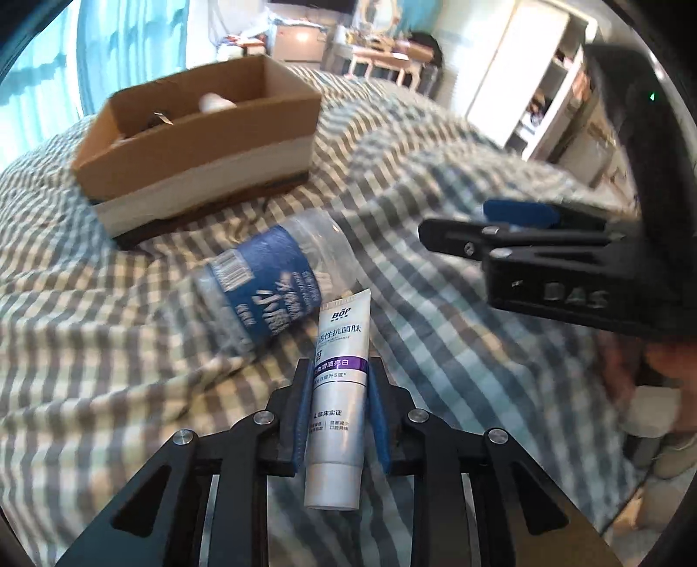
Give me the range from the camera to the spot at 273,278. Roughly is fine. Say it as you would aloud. one hundred thirty-five millimetres
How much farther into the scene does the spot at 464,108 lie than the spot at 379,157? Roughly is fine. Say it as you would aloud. one thousand six hundred two millimetres
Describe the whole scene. A black gripper holds a white tube above a bed or similar surface covered in rumpled checked fabric. A clear plastic container with a blue label and an open cardboard box lie on the fabric, and another black gripper-like device is on the right. Light blue curtains, furniture and an open cabinet are visible in the background.
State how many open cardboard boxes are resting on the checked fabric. There is one open cardboard box on the fabric.
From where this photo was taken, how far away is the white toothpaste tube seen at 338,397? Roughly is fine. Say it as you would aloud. ninety-eight millimetres
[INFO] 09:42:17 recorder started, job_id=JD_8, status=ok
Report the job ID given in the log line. JD_8
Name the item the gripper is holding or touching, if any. A white tube with a purple band
